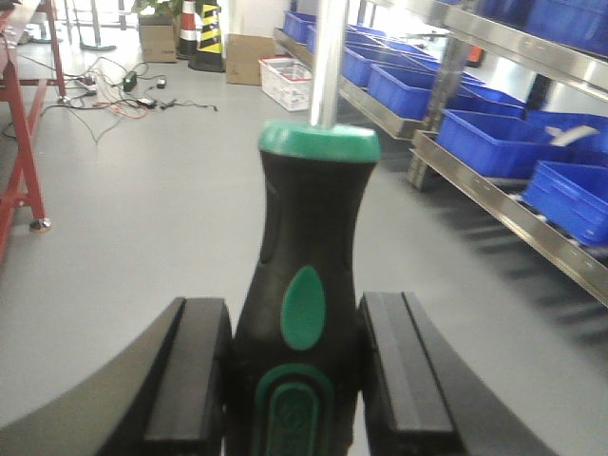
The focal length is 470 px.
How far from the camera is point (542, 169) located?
174.0cm

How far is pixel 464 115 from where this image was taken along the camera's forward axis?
2.143 m

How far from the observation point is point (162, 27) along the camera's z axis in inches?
144.56

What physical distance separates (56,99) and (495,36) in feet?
8.348

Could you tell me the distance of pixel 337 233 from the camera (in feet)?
0.329

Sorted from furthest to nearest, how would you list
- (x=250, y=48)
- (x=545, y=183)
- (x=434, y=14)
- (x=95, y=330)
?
(x=250, y=48) > (x=434, y=14) > (x=545, y=183) > (x=95, y=330)

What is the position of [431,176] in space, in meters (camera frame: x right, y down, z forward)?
(0.759, -0.165, 2.572)

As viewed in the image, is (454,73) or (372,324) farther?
(454,73)

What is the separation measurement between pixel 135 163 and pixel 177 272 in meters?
0.874

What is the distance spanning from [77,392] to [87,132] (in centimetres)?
283.1

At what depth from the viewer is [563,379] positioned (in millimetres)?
1554

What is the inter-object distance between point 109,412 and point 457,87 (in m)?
2.356

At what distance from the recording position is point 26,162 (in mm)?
1732

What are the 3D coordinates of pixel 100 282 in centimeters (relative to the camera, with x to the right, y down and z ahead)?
(-67.9, 26.9, 167.3)

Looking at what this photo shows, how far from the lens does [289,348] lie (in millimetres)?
96

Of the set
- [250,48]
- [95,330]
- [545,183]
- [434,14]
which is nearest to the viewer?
[95,330]

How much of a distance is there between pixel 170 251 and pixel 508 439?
1.862 meters

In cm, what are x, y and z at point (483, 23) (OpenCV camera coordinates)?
(70.6, -68.0, 175.9)

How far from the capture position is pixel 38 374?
1341 millimetres

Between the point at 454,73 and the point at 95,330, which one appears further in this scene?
the point at 454,73

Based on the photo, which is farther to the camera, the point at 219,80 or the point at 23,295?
the point at 219,80

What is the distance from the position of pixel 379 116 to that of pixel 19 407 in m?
1.972

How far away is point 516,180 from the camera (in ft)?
6.479
